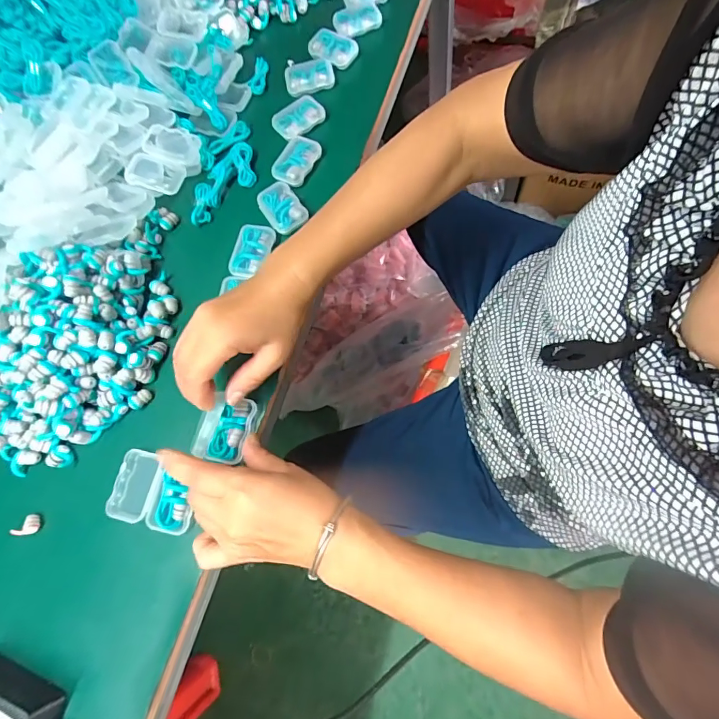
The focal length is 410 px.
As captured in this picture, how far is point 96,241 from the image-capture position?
16.14 inches

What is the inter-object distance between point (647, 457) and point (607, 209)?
0.518ft

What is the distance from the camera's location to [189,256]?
446 mm

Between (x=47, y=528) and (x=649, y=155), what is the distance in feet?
1.733

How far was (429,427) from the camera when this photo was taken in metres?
0.532

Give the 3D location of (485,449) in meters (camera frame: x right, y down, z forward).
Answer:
(0.133, 0.093, 0.428)

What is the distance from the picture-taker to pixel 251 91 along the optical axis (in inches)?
19.70

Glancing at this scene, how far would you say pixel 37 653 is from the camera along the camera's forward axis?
35.1 cm

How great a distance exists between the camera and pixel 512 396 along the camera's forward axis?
376mm

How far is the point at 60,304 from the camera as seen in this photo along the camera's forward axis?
1.218 feet

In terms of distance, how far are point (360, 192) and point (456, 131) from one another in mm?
88

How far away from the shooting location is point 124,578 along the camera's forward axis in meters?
0.357

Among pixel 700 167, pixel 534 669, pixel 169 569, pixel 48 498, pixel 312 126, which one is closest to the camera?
pixel 700 167

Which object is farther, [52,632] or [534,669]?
[52,632]

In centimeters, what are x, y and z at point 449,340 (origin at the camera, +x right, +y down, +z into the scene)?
(13.5, -2.9, 60.2)

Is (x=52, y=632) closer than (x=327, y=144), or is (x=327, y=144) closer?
(x=52, y=632)

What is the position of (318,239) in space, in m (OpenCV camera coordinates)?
(-0.032, -0.098, 0.334)

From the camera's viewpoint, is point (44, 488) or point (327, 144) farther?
point (327, 144)

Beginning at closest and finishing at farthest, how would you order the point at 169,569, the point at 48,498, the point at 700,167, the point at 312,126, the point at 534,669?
the point at 700,167, the point at 534,669, the point at 169,569, the point at 48,498, the point at 312,126

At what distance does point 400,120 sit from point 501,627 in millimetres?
1520

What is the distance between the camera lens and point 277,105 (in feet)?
1.641

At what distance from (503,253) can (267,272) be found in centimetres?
40.7

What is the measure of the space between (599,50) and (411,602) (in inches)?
14.42
